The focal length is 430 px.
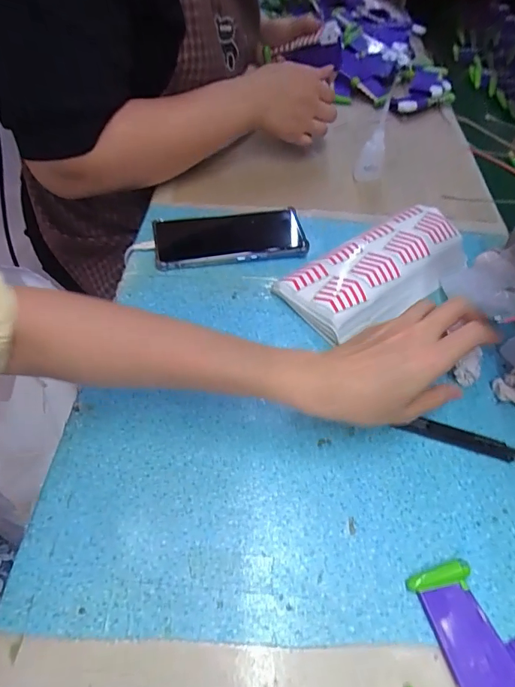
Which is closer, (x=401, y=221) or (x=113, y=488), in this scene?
(x=113, y=488)

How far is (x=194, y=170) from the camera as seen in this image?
555 millimetres

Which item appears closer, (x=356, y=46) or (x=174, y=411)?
(x=174, y=411)

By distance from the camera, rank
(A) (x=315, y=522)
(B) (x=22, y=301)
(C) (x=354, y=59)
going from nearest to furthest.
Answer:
(B) (x=22, y=301) < (A) (x=315, y=522) < (C) (x=354, y=59)

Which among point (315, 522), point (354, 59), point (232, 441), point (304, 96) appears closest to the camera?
point (315, 522)

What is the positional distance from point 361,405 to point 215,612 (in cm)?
16.5

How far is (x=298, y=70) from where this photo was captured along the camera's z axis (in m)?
0.52

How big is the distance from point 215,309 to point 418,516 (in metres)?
0.25

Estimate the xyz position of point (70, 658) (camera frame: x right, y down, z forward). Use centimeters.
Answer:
(-11.1, 18.8, 25.6)

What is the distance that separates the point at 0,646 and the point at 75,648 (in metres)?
0.04

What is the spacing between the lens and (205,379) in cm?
30.4

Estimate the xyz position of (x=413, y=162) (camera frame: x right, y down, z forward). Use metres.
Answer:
(0.204, -0.237, 0.574)

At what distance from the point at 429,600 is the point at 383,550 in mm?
39

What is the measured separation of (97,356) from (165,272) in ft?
0.62

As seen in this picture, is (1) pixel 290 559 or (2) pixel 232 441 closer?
(1) pixel 290 559

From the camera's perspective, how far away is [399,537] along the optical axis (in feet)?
1.02

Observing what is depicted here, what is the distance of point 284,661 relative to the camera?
0.26 metres

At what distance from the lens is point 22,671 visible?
0.25 metres

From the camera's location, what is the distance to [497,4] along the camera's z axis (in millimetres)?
983

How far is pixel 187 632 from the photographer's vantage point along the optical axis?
0.27 m

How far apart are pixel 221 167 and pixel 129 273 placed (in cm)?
20.8

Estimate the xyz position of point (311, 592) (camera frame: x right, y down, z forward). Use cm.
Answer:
(3.6, 16.5, 28.7)

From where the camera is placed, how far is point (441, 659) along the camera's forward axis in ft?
0.88
